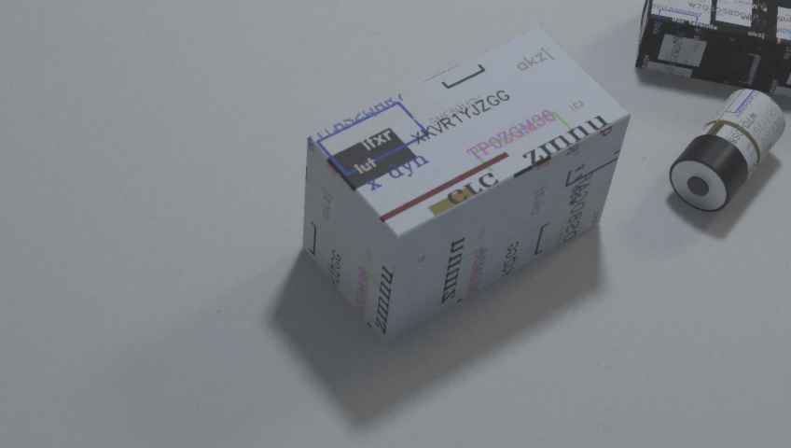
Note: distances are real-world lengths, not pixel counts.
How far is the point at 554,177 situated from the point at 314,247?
4.61 inches

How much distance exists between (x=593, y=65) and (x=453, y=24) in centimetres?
7.9

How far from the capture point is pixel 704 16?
2.559 ft

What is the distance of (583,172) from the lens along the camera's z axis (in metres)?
0.685

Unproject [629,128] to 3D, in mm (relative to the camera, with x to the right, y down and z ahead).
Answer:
(121, -50, 777)

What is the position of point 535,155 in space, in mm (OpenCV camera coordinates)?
(61, -30, 654)

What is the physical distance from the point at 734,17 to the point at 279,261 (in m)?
0.274

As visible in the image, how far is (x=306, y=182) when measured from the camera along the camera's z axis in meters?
0.674

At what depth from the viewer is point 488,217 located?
65.7cm

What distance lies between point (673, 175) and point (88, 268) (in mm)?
287

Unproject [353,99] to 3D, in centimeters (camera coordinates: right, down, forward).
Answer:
(-2.2, -6.4, 77.4)

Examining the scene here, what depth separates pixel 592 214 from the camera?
2.372 feet

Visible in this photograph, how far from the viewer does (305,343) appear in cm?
67.8

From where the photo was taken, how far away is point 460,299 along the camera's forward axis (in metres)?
0.697

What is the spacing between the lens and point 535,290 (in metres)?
0.706

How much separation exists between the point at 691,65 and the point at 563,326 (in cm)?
18.4

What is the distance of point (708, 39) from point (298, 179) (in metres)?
0.228

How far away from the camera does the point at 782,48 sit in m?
0.774

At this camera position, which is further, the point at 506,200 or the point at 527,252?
the point at 527,252
